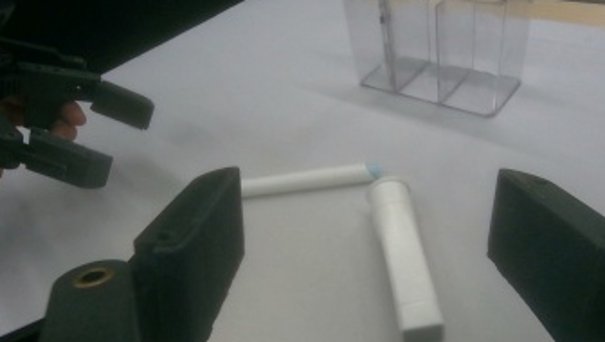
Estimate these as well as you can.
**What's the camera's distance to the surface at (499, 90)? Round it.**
Approx. 27 centimetres.

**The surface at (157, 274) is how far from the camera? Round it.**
Approx. 7 centimetres.

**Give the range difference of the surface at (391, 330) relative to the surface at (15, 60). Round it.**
Approx. -8 centimetres.

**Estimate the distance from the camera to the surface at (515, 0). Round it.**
Approx. 23 centimetres.

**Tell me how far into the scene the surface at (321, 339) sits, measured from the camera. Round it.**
Approx. 19 centimetres.

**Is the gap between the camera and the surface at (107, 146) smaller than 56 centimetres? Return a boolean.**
True

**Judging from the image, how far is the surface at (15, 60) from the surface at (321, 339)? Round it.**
Approx. 26 centimetres.

